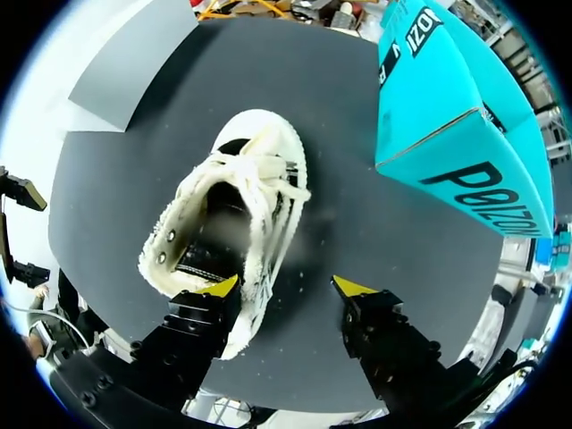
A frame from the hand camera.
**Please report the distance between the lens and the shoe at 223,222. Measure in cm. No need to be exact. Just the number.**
13

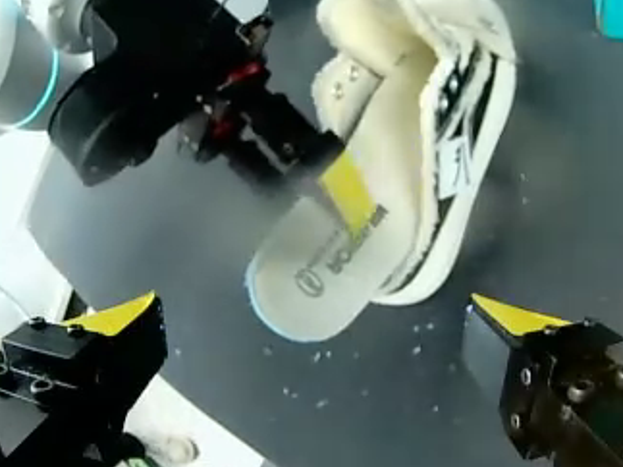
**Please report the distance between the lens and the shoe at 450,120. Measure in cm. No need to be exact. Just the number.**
22

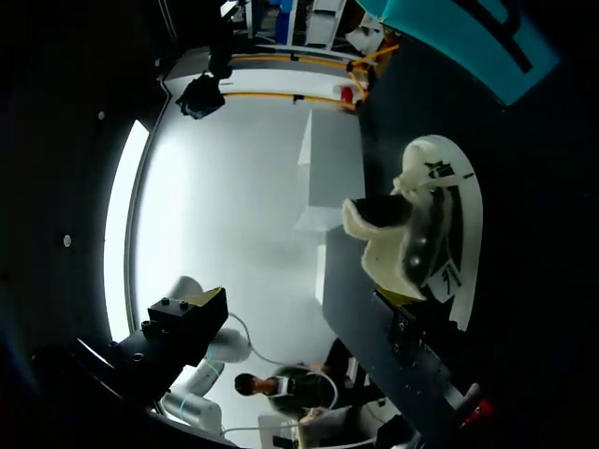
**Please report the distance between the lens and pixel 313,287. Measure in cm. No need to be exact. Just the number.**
166

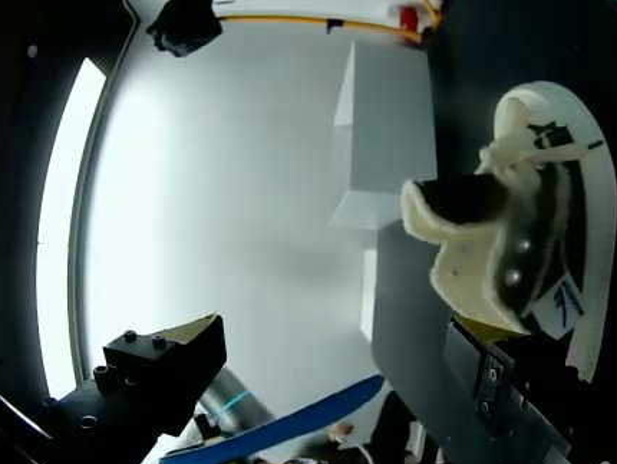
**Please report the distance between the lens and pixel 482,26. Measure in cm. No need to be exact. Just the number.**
27

